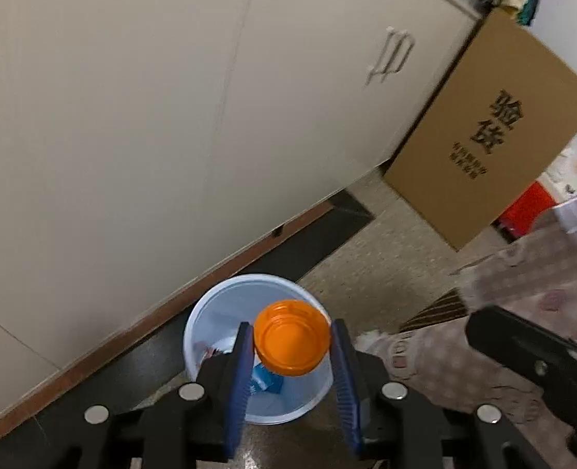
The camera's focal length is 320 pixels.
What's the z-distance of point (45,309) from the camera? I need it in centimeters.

About 34.9 centimeters.

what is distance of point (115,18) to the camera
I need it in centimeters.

Approximately 17.7 centimeters.

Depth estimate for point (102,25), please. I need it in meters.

Around 0.174 meters.

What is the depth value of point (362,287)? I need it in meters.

Approximately 0.920 meters.

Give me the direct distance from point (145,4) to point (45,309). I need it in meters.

About 0.408 meters, straight-line.

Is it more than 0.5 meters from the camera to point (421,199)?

yes

